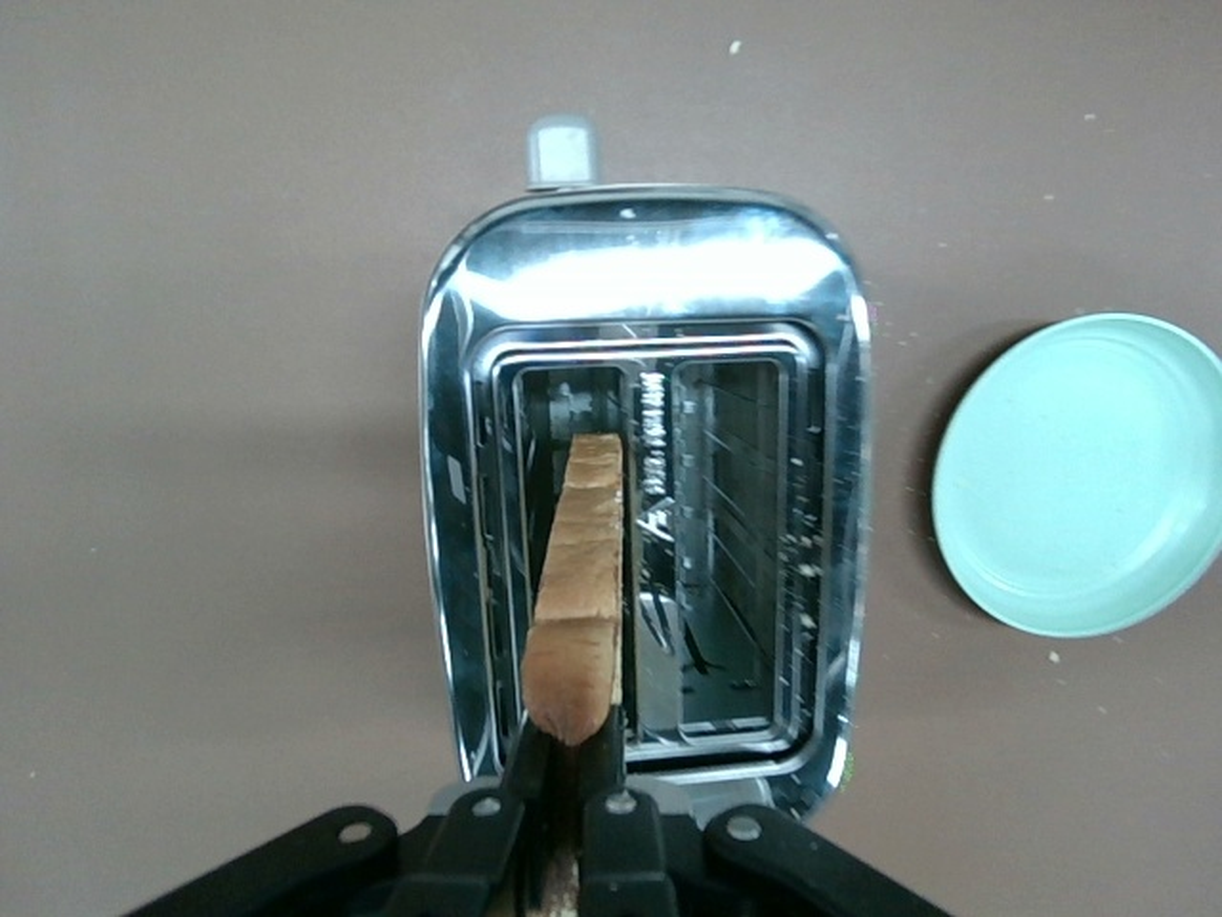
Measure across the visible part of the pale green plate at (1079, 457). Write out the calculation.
Real size ≈ 19.7 cm
Edges: (1077, 319), (1077, 635)
Size in pixels = 635 - 319 = 316 px
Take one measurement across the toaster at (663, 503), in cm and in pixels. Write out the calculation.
Real size ≈ 15.2 cm
Edges: (426, 503), (867, 503)
Size in pixels = 867 - 426 = 441 px
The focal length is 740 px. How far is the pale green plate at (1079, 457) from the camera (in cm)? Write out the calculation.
Distance = focal length · real size / size in pixels = 740 · 19.7 / 316 = 46.1 cm
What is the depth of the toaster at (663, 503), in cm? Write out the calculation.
Distance = focal length · real size / size in pixels = 740 · 15.2 / 441 = 25.5 cm
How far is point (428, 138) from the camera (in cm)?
38.8
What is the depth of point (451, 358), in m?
0.234
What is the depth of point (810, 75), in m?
0.400
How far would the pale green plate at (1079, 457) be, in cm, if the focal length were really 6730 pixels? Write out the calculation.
Distance = focal length · real size / size in pixels = 6730 · 19.7 / 316 = 419.6 cm
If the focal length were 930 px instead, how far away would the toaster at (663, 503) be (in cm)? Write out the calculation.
Distance = focal length · real size / size in pixels = 930 · 15.2 / 441 = 32.1 cm
